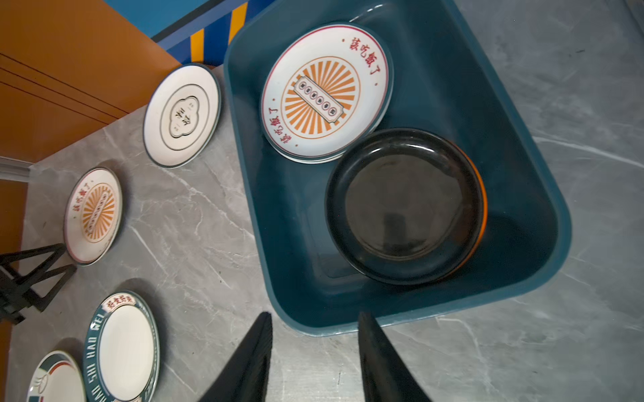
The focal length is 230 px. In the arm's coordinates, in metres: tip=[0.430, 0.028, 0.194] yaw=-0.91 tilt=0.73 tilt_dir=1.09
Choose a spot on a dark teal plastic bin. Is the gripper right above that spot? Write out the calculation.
Dark teal plastic bin: at (450, 99)
Spot straight below the gripper: (366, 277)
Gap right in the image ≈ 0.095 m
Gap up in the image ≈ 0.178 m
Image right, in the arm's axes = (cos(yaw), sin(yaw)) = (cos(-0.91), sin(-0.91)) = (0.614, -0.790)
Image up, in the arm's axes = (-sin(yaw), cos(yaw)) = (0.790, 0.614)
Move = gap right · image right + gap up · image up = 0.095 · (0.614, -0.790) + 0.178 · (0.790, 0.614) = (0.199, 0.034) m
Goal = tip + move = (0.430, 0.028) + (0.199, 0.034) = (0.629, 0.062) m
Distance to move = √(0.199² + 0.034²) = 0.202 m
Lined up (within 0.02 m)? 0.202 ≥ 0.02, so no
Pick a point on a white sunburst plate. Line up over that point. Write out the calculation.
White sunburst plate: at (327, 88)
Spot straight below the gripper: (366, 277)
Gap right in the image ≈ -0.045 m
Gap up in the image ≈ 0.219 m
Image right, in the arm's axes = (cos(yaw), sin(yaw)) = (cos(-0.91), sin(-0.91)) = (0.614, -0.790)
Image up, in the arm's axes = (-sin(yaw), cos(yaw)) = (0.790, 0.614)
Move = gap right · image right + gap up · image up = -0.045 · (0.614, -0.790) + 0.219 · (0.790, 0.614) = (0.145, 0.170) m
Goal = tip + move = (0.430, 0.028) + (0.145, 0.170) = (0.575, 0.198) m
Distance to move = √(0.145² + 0.170²) = 0.223 m
Lined up before moving (within 0.02 m)? 0.223 ≥ 0.02, so no
